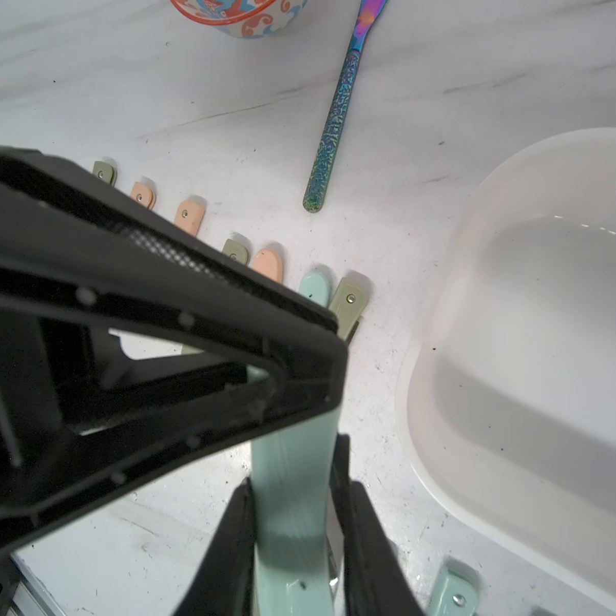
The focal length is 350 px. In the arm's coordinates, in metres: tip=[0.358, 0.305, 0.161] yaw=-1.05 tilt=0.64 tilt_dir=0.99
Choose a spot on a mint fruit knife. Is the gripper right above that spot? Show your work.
Mint fruit knife: pixel (288, 512)
Spot straight below the gripper: (301, 505)
Offset right in the picture ≈ 0.000 m
Offset up in the picture ≈ 0.001 m
Picture right, in the arm's axes = (cos(yaw), sin(yaw)) = (cos(-1.05), sin(-1.05)) = (0.498, -0.867)
Picture up, in the arm's axes = (-sin(yaw), cos(yaw)) = (0.867, 0.498)
Move = offset right · picture right + offset up · picture up = 0.000 · (0.498, -0.867) + 0.001 · (0.867, 0.498) = (0.001, 0.000) m
New position = tip + move = (0.358, 0.305) + (0.001, 0.000) = (0.359, 0.305) m
Distance to move = √(0.001² + 0.000²) = 0.001 m
Lined up (within 0.02 m)? 0.001 < 0.02, so yes
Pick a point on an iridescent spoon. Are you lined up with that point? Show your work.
Iridescent spoon: pixel (339, 112)
Spot straight below the gripper: (301, 505)
Offset right in the picture ≈ -0.018 m (measured parallel to the ground, though from here the point appears right of the landing spot)
Offset up in the picture ≈ 0.194 m
Picture right, in the arm's axes = (cos(yaw), sin(yaw)) = (cos(-1.05), sin(-1.05)) = (0.498, -0.867)
Picture up, in the arm's axes = (-sin(yaw), cos(yaw)) = (0.867, 0.498)
Move = offset right · picture right + offset up · picture up = -0.018 · (0.498, -0.867) + 0.194 · (0.867, 0.498) = (0.159, 0.112) m
New position = tip + move = (0.358, 0.305) + (0.159, 0.112) = (0.517, 0.417) m
Distance to move = √(0.159² + 0.112²) = 0.194 m
Lined up (within 0.02 m)? 0.194 ≥ 0.02, so no
